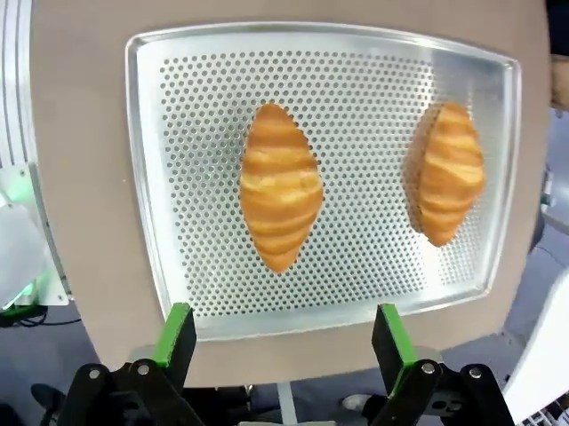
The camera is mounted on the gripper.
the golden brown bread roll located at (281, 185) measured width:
7 cm
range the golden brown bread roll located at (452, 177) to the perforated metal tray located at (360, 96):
11 cm
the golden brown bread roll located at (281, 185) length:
14 cm
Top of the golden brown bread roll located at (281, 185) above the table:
5 cm
